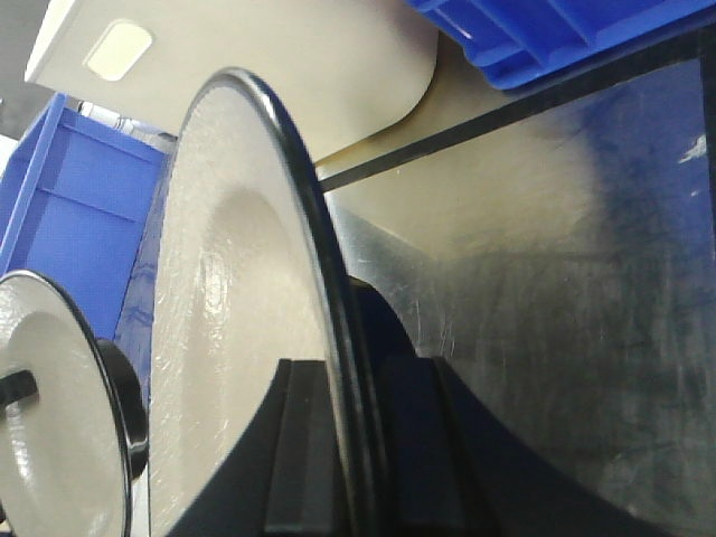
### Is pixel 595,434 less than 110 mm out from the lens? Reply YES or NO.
NO

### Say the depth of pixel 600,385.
259 mm

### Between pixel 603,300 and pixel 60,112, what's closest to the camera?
pixel 603,300

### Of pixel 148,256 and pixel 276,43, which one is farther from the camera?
pixel 148,256

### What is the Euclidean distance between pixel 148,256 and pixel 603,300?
728 mm

